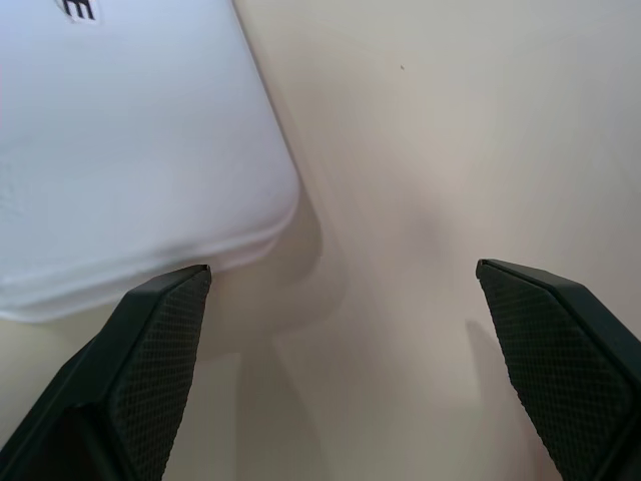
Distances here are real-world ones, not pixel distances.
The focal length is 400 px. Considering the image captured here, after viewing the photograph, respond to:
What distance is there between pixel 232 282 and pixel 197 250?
2.3 centimetres

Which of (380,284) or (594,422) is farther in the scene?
(380,284)

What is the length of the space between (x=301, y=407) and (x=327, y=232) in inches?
2.18

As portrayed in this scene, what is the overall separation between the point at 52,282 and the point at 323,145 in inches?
3.80

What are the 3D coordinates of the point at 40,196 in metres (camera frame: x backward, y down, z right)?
(-0.085, -0.009, -0.060)

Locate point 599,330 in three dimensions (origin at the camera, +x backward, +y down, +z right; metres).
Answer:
(-0.063, 0.015, 0.046)

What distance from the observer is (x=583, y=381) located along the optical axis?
0.064m

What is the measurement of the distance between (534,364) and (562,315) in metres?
0.014

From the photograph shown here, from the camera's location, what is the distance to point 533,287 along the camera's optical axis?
78 millimetres

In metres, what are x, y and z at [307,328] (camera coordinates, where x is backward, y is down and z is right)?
(-0.122, 0.027, -0.002)

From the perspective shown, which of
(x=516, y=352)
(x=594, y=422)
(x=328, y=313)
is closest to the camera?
(x=594, y=422)

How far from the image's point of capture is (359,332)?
0.415 feet

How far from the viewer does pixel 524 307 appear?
0.081 m

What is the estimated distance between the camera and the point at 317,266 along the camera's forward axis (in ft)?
0.424

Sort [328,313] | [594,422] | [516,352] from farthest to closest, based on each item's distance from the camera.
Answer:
[328,313]
[516,352]
[594,422]

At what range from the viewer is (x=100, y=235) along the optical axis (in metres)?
0.087

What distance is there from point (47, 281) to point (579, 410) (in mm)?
104

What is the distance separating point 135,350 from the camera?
0.200 ft

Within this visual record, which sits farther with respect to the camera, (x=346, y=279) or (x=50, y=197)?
(x=346, y=279)

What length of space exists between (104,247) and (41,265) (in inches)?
0.49

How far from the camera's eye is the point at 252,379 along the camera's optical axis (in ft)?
0.363

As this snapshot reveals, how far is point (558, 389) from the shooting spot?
0.228 feet

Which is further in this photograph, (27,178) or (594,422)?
(27,178)
